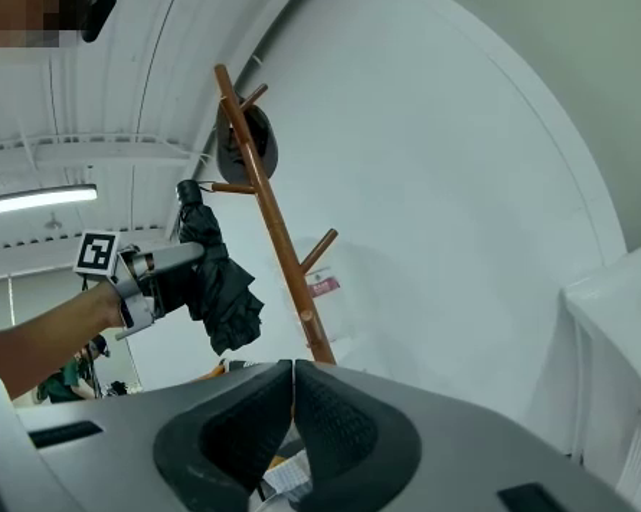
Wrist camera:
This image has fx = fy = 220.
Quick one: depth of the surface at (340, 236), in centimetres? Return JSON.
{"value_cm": 103.9}

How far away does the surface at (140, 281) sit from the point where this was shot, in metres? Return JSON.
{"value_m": 0.247}

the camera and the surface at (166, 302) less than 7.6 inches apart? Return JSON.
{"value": false}

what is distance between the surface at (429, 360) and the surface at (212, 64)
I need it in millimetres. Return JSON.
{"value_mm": 2299}

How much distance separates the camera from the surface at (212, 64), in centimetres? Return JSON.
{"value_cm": 120.5}

